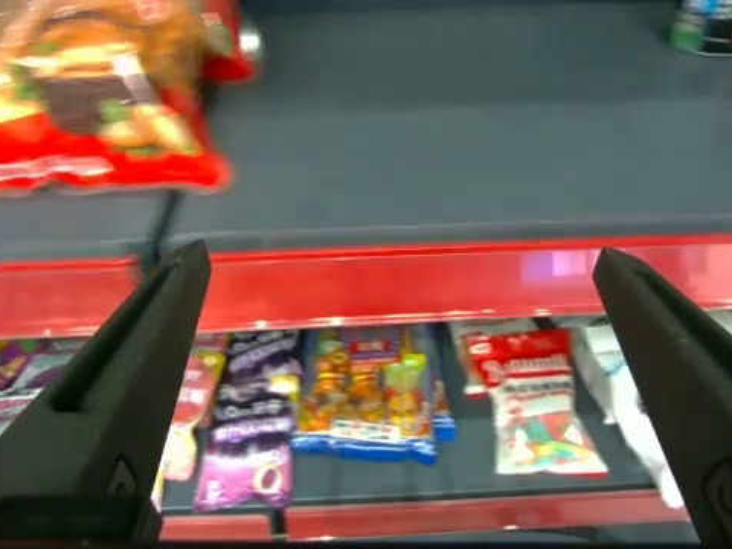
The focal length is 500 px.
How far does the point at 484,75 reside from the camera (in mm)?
304

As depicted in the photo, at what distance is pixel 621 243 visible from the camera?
212 mm

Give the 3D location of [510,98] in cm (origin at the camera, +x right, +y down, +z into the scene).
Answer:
(8.1, -10.0, 28.5)

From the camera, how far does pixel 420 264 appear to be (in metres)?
0.206

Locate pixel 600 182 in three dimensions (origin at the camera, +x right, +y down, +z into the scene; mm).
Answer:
(108, -43, 232)

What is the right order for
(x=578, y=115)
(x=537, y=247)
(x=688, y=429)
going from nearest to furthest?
(x=688, y=429) → (x=537, y=247) → (x=578, y=115)

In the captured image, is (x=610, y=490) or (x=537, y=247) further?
(x=610, y=490)

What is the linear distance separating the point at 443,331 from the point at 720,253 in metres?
0.383

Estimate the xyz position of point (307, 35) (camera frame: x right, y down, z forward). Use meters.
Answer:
(-0.040, -0.163, 0.346)

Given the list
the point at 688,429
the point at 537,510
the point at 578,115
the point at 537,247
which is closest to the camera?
the point at 688,429

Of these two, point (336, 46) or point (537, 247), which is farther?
point (336, 46)

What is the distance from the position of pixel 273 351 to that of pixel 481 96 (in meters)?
0.368

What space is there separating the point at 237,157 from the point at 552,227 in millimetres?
152

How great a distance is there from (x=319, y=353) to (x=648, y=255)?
1.223 ft

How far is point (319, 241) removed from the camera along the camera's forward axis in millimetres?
209

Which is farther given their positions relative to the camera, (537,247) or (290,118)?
(290,118)

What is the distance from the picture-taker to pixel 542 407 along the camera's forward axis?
49.6cm

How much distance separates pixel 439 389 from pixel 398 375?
0.047 m

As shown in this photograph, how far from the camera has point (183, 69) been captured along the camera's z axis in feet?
0.826

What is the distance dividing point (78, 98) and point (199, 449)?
1.252ft

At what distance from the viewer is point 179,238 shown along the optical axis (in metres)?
0.211

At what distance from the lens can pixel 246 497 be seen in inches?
18.27

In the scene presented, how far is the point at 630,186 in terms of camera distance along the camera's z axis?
229 millimetres
